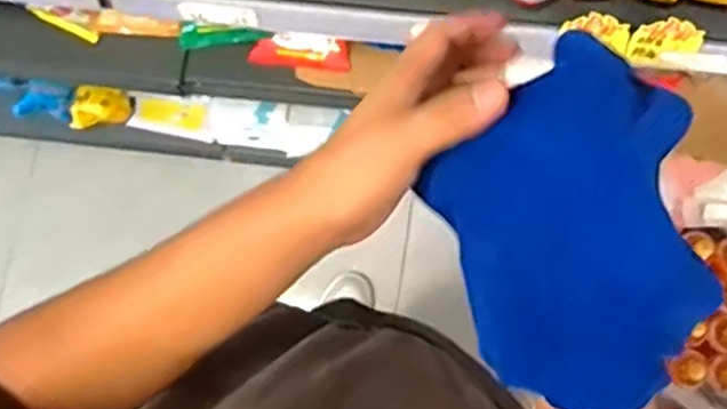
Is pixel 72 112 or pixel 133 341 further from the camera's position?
pixel 72 112

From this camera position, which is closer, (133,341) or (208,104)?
(133,341)

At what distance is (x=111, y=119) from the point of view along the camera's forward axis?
1.456 metres

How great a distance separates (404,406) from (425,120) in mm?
174

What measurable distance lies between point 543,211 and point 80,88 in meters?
1.221

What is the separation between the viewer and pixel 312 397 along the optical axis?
425 millimetres

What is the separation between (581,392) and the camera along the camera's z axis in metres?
0.362

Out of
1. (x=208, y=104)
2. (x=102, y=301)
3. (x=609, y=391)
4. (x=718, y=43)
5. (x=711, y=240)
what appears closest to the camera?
(x=609, y=391)

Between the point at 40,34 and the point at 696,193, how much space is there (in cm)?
114.1

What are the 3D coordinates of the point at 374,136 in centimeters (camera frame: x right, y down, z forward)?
(0.6, -3.4, 38.0)

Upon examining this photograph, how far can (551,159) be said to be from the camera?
362mm

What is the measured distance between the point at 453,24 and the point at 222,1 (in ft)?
1.937

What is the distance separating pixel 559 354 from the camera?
1.215 feet

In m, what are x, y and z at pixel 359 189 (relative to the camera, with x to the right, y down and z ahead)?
(-0.001, -0.008, 0.385)

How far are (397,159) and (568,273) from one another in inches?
3.92

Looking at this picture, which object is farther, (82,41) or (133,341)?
(82,41)

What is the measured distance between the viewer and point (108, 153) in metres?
1.560

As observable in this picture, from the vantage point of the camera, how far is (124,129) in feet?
4.841

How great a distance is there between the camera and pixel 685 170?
49.04 inches

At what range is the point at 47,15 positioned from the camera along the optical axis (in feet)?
4.127

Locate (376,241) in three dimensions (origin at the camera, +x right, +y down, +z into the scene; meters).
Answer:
(0.027, 0.070, 1.471)

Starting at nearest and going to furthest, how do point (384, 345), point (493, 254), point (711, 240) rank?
point (493, 254), point (384, 345), point (711, 240)

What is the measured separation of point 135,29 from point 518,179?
98.9 cm
